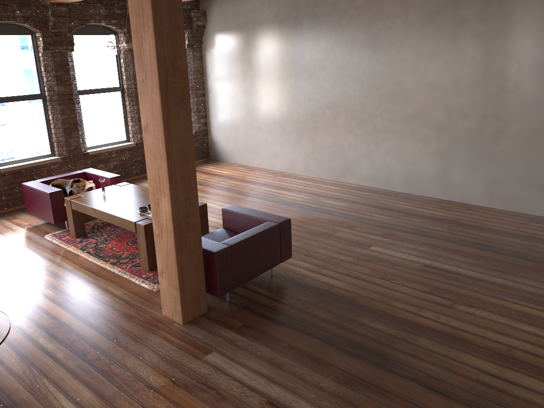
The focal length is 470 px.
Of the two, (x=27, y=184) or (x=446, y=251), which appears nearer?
(x=446, y=251)

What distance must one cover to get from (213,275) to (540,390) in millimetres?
2620

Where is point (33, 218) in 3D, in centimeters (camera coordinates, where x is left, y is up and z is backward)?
(357, -54, -703)

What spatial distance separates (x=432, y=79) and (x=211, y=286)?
4.61 metres

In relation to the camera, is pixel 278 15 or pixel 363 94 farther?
pixel 278 15

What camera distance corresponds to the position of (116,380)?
11.3 feet

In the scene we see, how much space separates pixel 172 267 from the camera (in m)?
4.00

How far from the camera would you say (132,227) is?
5.15 metres

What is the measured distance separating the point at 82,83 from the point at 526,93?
22.9ft

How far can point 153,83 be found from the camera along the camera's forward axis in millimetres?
3591

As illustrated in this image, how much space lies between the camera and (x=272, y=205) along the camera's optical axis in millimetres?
7225

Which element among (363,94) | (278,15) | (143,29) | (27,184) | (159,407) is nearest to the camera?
(159,407)

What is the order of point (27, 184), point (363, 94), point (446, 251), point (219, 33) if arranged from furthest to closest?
point (219, 33), point (363, 94), point (27, 184), point (446, 251)

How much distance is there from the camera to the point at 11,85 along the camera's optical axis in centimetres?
737

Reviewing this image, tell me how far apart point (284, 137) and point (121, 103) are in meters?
3.14

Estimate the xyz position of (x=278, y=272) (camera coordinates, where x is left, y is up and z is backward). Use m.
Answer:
(-0.07, -0.96, -5.03)

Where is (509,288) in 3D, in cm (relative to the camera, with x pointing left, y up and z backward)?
(-228, -102, -453)

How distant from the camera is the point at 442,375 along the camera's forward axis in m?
3.37

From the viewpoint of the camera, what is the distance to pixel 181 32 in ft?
11.9

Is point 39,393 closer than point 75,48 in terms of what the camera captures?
Yes

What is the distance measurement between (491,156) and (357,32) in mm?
2792

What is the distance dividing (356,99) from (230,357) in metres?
5.24

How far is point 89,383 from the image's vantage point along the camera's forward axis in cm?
342
